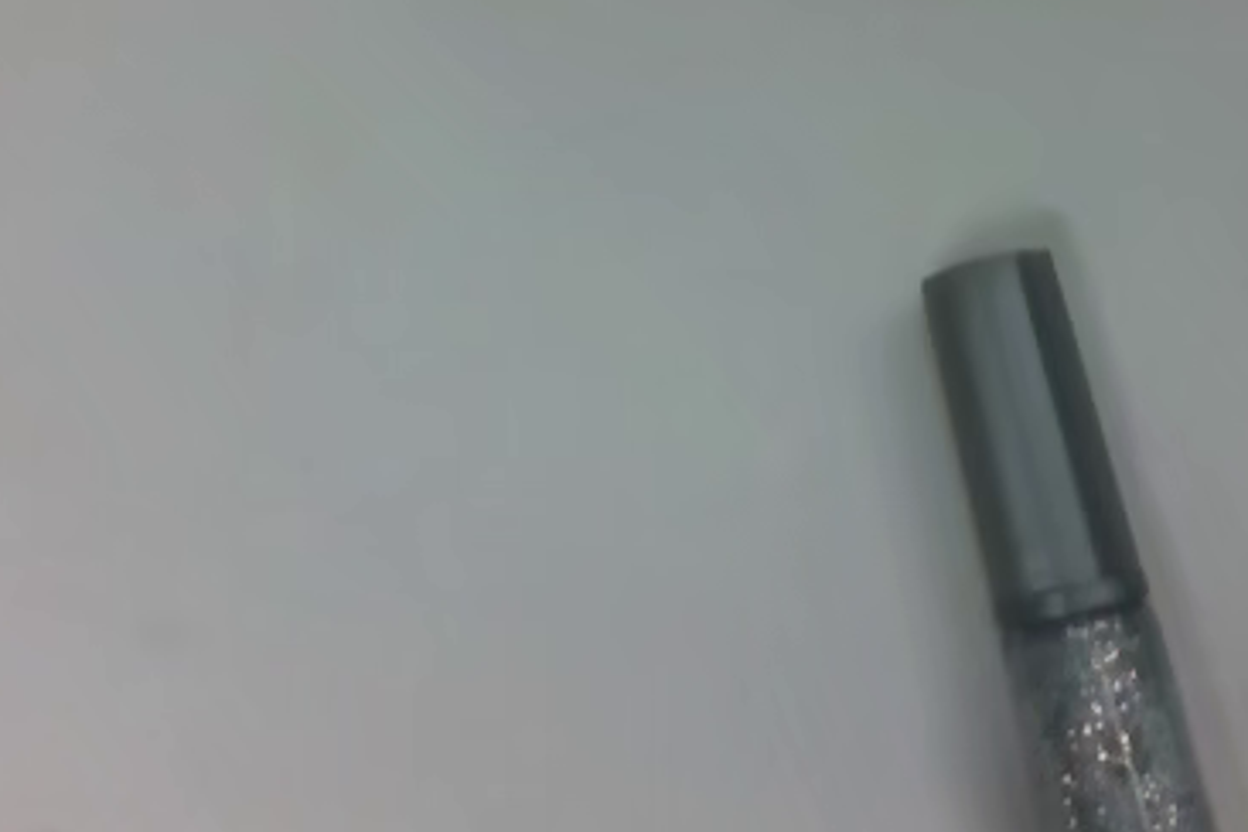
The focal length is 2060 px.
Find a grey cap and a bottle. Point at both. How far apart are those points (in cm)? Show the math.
Grey cap: at (1051, 516), depth ≈ 18.5 cm
Bottle: at (1082, 635), depth ≈ 18.4 cm
Difference in the image plane ≈ 1.1 cm
Depth difference = 18.5 - 18.4 = 0.1 cm
Straight-line distance = √(difference in the image plane² + depth difference²) = √(1.1² + 0.1²) = 1.1 cm
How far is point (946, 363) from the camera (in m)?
0.191
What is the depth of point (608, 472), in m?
0.194
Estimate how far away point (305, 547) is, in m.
0.192
